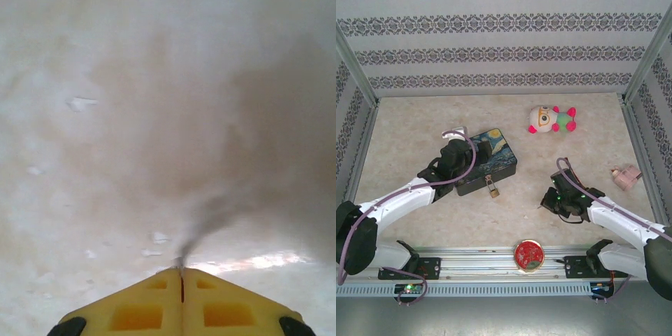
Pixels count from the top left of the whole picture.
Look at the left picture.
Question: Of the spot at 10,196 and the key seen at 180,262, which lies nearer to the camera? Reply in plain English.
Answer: The key seen at 180,262 is nearer the lens.

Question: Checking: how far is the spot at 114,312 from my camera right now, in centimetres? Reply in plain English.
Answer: 6.8 centimetres, roughly.

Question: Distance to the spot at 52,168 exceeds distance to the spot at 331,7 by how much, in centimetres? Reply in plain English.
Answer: It's 7.4 centimetres deeper.

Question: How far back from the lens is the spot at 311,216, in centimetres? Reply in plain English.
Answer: That's 10.2 centimetres.

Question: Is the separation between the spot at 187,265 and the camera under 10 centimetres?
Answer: no

